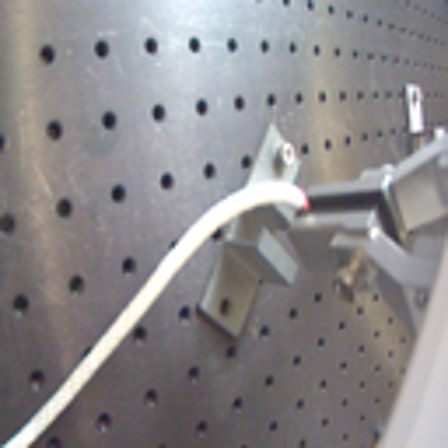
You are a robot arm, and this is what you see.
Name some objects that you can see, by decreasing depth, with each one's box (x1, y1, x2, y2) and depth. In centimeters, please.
gray metal bracket: [406, 84, 424, 133], 32.1 cm
gray metal bracket: [200, 126, 301, 336], 18.0 cm

